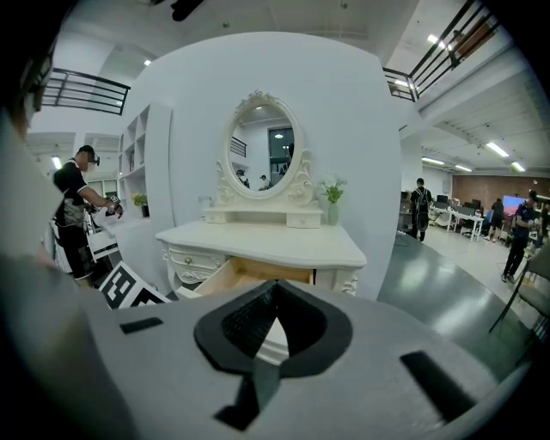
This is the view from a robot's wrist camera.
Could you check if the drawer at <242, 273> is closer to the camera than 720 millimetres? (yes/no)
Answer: yes
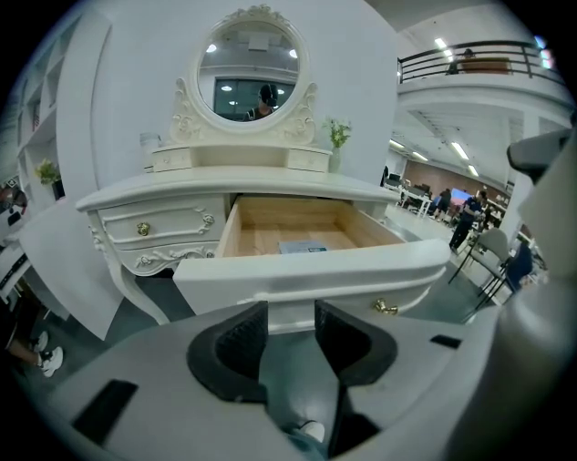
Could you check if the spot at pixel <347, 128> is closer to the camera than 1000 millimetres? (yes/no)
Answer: yes
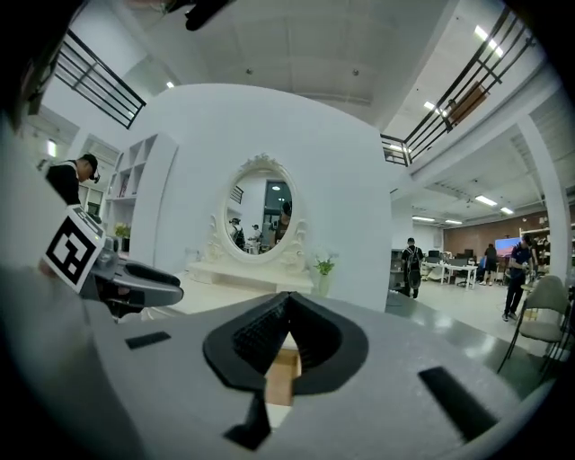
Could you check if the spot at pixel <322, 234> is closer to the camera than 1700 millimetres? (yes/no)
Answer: yes
